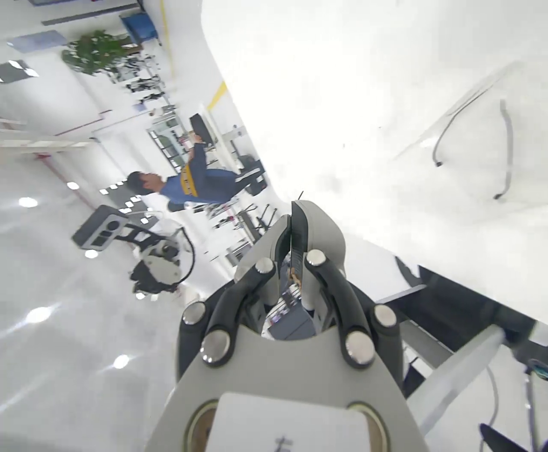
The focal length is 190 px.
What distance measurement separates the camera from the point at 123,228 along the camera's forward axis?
0.323m

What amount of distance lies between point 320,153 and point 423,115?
0.208 m

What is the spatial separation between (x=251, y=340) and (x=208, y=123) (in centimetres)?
174.2

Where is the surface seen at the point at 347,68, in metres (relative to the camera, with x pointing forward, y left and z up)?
(0.240, -0.072, 0.179)

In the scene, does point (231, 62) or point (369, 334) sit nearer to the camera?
point (369, 334)

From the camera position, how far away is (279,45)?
0.320 metres

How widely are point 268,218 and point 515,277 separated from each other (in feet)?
13.395

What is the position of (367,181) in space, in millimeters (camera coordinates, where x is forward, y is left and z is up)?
(319, -129, 50)

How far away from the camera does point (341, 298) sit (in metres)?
0.070

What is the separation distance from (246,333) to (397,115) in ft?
0.847

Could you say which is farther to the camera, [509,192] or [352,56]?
[352,56]

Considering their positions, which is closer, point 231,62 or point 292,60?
point 292,60

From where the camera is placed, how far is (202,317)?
0.220 feet

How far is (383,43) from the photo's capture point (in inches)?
7.64

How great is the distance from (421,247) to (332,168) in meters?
0.205

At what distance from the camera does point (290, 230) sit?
0.361ft

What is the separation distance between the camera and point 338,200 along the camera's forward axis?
16.77 inches

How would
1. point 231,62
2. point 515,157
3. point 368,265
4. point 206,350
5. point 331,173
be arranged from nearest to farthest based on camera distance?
point 206,350 → point 515,157 → point 331,173 → point 231,62 → point 368,265

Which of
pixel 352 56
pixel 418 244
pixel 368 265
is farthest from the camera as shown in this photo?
pixel 368 265

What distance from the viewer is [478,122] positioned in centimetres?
16.5

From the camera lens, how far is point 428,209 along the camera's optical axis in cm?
24.9

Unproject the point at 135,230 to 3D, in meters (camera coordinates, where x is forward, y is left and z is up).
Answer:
(0.339, 0.276, -0.034)

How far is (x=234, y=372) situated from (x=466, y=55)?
0.247m
